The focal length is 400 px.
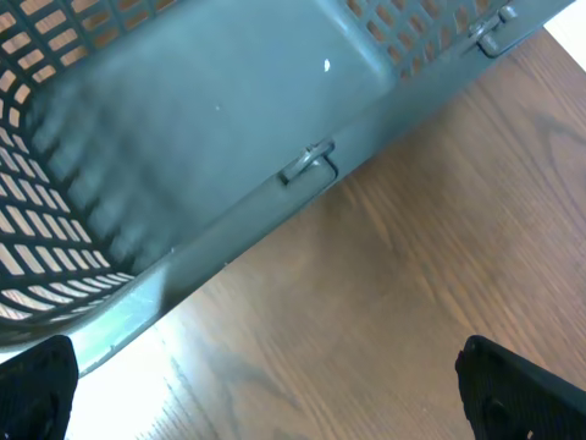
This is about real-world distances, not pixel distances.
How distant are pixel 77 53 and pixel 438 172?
1.404 feet

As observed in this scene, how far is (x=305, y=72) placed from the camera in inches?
18.33

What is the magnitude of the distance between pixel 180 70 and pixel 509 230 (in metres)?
0.421

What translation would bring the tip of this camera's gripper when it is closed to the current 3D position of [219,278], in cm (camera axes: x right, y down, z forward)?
(-7.0, 2.7, 31.5)

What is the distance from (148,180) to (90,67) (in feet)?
0.480

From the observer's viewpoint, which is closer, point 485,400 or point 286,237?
point 485,400

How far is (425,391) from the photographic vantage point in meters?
0.424

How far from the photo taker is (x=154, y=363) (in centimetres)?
38.7

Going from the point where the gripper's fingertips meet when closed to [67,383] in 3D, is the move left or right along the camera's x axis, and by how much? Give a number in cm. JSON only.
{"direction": "left", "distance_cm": 4.5}

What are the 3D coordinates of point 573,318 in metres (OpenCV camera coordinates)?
(0.316, 0.111, 0.467)

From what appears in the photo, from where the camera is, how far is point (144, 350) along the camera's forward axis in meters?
0.387

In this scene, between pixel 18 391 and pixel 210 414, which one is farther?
pixel 210 414

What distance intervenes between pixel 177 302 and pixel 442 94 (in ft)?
0.449

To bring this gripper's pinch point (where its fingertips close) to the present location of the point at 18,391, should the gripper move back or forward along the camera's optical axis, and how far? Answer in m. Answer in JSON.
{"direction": "back", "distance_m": 0.024}

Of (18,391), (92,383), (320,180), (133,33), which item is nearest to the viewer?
(18,391)

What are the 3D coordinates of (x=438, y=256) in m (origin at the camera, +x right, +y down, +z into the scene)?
(0.162, 0.040, 0.455)

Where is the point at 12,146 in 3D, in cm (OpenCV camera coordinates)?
(-26.9, -7.1, 36.0)

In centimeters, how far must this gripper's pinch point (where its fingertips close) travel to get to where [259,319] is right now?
32.4

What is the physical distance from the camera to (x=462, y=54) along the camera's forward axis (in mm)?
175

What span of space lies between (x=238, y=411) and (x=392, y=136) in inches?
13.09

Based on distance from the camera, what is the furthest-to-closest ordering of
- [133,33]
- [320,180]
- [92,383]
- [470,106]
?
[470,106]
[133,33]
[92,383]
[320,180]

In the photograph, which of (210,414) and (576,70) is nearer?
(210,414)

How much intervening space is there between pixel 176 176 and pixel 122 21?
181mm

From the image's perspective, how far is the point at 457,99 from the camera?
19.52 inches

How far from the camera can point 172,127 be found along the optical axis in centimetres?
43.0

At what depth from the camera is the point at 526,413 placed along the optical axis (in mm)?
75

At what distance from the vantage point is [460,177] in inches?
18.77
